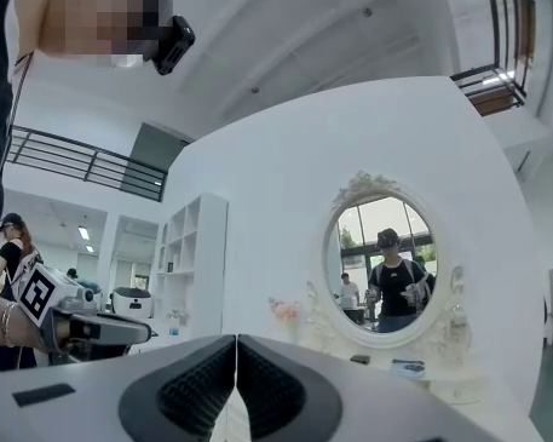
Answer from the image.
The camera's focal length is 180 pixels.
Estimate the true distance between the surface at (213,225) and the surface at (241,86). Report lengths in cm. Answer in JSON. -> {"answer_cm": 433.1}
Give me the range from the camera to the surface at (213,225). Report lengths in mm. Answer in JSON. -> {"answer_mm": 1382}
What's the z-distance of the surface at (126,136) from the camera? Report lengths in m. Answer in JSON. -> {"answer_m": 3.357}
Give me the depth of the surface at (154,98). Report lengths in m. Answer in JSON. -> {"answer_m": 3.677}
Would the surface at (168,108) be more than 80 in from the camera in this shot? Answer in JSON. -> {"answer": true}
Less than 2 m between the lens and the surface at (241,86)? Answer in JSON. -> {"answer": false}
